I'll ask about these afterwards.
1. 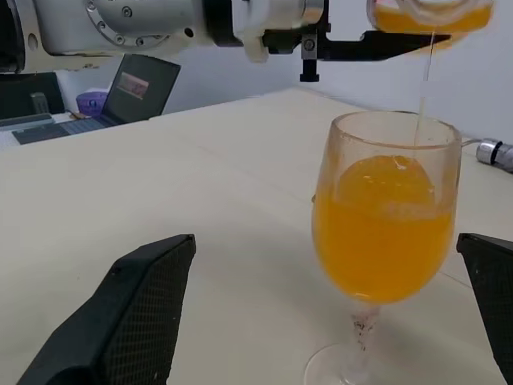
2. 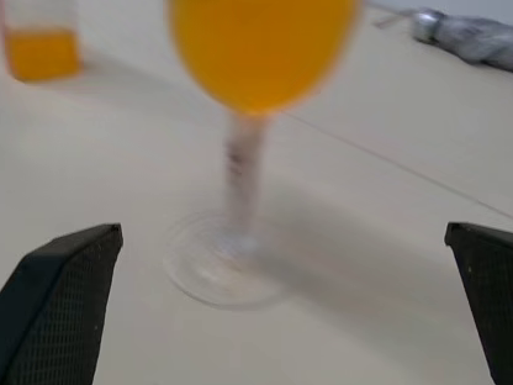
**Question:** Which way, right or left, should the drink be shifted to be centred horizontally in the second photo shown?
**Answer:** right

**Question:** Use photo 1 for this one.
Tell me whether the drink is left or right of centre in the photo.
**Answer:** right

